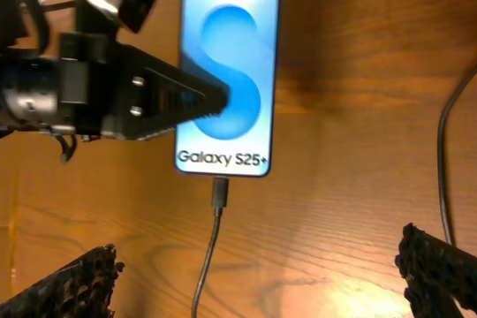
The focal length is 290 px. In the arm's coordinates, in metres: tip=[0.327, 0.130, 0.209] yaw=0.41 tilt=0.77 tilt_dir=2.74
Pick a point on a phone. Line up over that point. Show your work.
Phone: at (228, 39)
Spot straight below the gripper: (372, 214)
Error right in the image ≈ -0.069 m
Error up in the image ≈ 0.135 m
Image right, in the arm's axes = (cos(yaw), sin(yaw)) = (cos(0.41), sin(0.41)) = (0.917, 0.399)
Image up, in the arm's axes = (-sin(yaw), cos(yaw)) = (-0.399, 0.917)
Move = error right × image right + error up × image up = -0.069 × (0.917, 0.399) + 0.135 × (-0.399, 0.917) = (-0.117, 0.096) m
Target = tip + move = (0.327, 0.130) + (-0.117, 0.096) = (0.210, 0.226) m
Length of the move = √((-0.117)² + 0.096²) = 0.151 m
Lined up before moving (within 0.02 m)? 0.151 ≥ 0.02, so no
